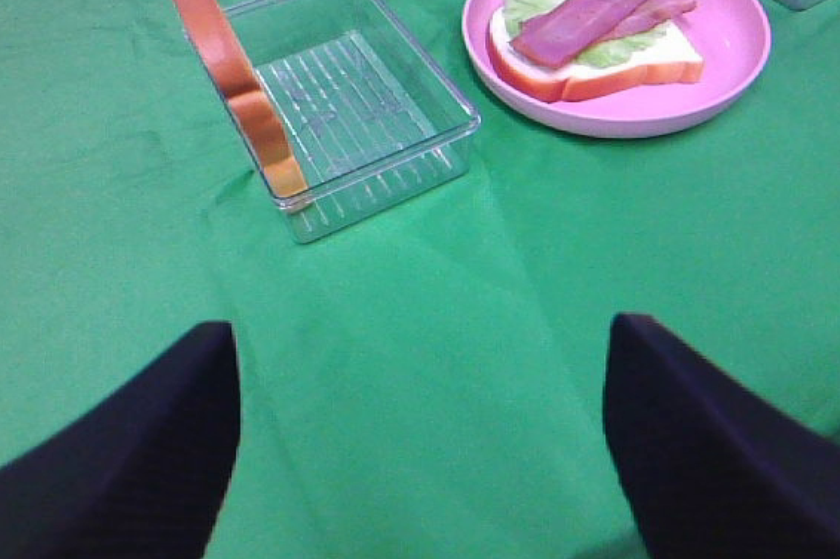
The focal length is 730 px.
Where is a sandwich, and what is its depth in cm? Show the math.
Pixel: (588, 31)
Edges: (486, 39), (679, 26)
Span in pixels = √((679 − 486)² + (39 − 26)²) = 193 px
Physical span ≈ 13.5 cm
Depth = focal length × physical span / span in pixels = 730 × 13.5 / 193 = 51.1 cm
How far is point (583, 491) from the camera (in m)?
0.342
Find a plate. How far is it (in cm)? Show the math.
Pixel: (729, 30)
Edges: (463, 36), (770, 36)
Span in pixels = 770 − 463 = 307 px
Physical span ≈ 20.8 cm
Depth = focal length × physical span / span in pixels = 730 × 20.8 / 307 = 49.5 cm
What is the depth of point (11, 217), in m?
0.469
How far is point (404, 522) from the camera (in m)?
0.336
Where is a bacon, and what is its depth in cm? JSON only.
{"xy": [551, 37], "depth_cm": 50.1}
